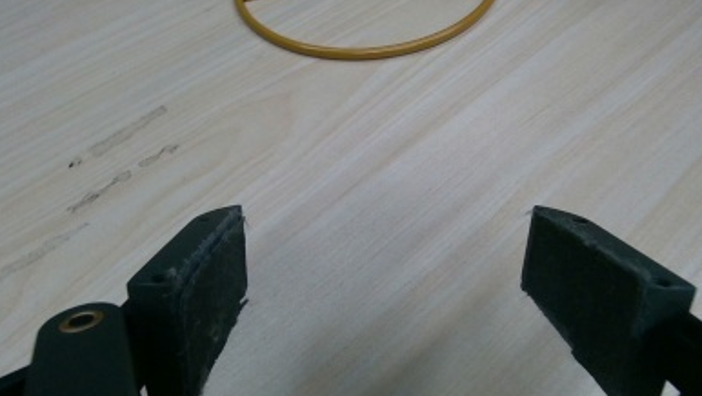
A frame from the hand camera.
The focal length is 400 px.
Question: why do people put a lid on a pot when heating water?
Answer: a lid keeps the heat in so the water boils faster.

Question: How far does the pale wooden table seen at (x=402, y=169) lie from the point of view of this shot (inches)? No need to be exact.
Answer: 7in.

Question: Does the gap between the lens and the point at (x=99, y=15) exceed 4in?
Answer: Yes.

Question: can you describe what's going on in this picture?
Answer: two dark gripper fingers are open over a pale wood-grain surface with nothing between them. part of a thin, curved yellow-brown object shows at the top edge. there are a few greyish scuff marks on the left side.

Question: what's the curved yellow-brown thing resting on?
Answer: a pale wood-grain surface

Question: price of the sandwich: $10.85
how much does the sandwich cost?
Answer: $10.85

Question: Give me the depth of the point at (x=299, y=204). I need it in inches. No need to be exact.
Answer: 6in.

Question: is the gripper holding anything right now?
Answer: no, it's empty

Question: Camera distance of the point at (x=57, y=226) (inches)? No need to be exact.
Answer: 7in.

